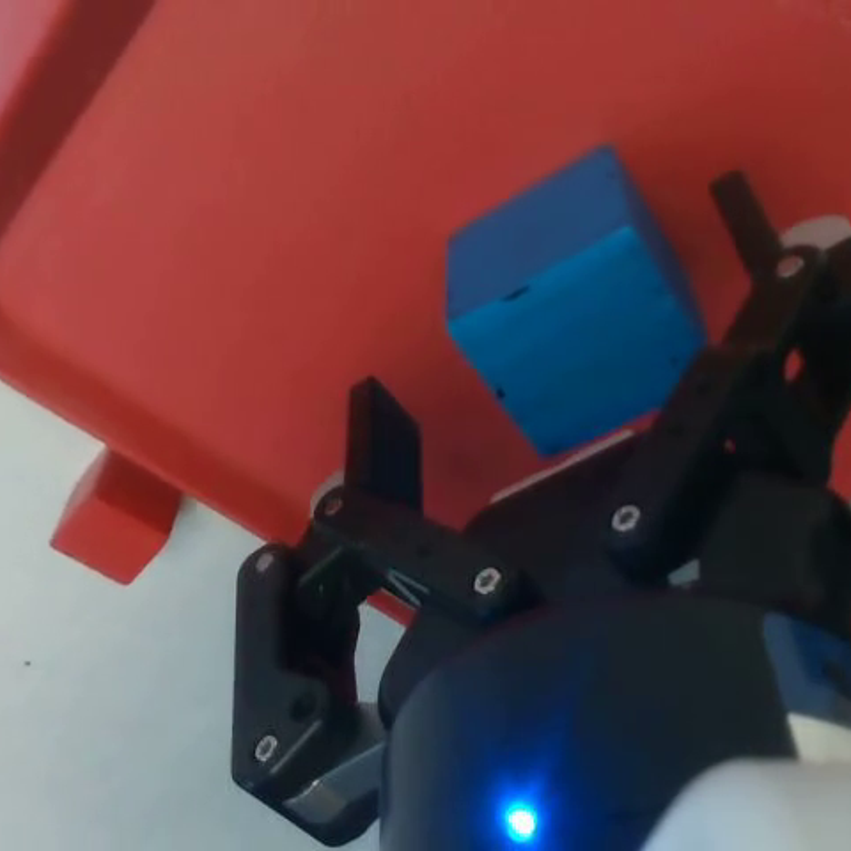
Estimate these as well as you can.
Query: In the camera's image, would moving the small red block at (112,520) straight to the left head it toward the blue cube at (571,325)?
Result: no
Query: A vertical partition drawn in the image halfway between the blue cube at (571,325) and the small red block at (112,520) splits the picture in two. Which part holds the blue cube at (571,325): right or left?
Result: right
